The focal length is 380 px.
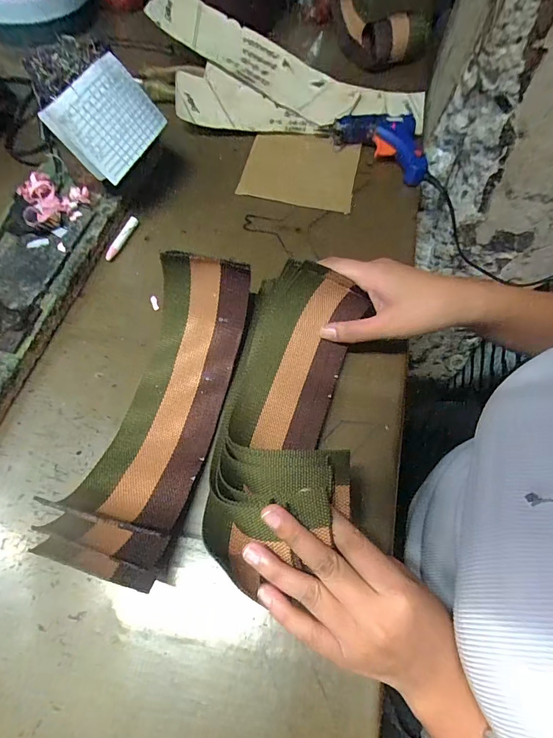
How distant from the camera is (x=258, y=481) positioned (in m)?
0.245

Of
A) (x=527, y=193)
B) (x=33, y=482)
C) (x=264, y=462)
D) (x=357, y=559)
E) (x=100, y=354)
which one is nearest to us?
(x=357, y=559)

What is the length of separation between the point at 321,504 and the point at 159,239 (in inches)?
13.54

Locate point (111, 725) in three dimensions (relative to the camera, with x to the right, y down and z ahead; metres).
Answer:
(-0.108, 0.234, 0.229)

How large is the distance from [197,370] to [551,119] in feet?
1.293

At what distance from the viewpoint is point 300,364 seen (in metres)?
0.348

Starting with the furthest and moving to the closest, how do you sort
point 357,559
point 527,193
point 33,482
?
point 527,193 > point 33,482 > point 357,559

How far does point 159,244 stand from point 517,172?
385 millimetres

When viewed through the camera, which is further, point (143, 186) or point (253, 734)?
point (143, 186)

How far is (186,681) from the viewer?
24.2 centimetres

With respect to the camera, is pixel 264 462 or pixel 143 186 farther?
pixel 143 186

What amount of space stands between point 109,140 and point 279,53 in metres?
0.307

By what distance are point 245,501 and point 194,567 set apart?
0.267ft

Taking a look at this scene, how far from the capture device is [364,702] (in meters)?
0.237

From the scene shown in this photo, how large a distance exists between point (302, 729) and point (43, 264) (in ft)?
1.468

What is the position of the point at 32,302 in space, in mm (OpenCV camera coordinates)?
(-224, -58, 361)

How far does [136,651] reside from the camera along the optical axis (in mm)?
249

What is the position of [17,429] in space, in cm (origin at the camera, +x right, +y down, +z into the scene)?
(-22.1, 5.4, 32.4)

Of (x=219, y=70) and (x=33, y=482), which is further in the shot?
(x=219, y=70)

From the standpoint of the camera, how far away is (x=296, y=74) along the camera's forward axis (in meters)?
0.554

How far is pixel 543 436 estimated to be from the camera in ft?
0.693

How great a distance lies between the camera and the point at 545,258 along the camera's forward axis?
0.495 m

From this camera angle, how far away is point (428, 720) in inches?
8.32
